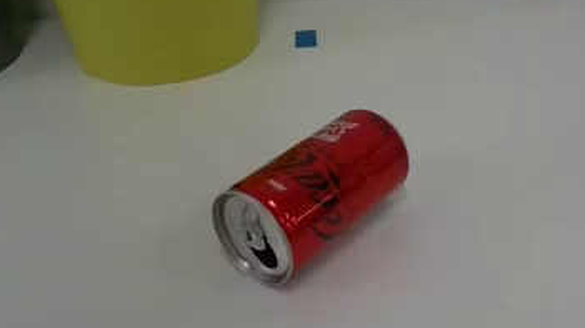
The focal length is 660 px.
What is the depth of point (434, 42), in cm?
55.6
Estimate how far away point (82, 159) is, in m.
0.431
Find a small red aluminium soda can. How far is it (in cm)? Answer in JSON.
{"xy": [275, 222], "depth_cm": 29.7}
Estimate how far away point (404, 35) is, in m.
0.572
